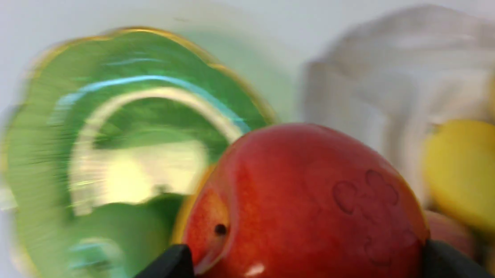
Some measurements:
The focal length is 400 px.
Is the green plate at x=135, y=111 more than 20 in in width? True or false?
False
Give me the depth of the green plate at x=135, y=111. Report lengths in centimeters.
31.6 cm
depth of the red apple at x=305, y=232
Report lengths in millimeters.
100 mm
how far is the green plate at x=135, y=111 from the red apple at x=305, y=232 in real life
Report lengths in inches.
10.0 in
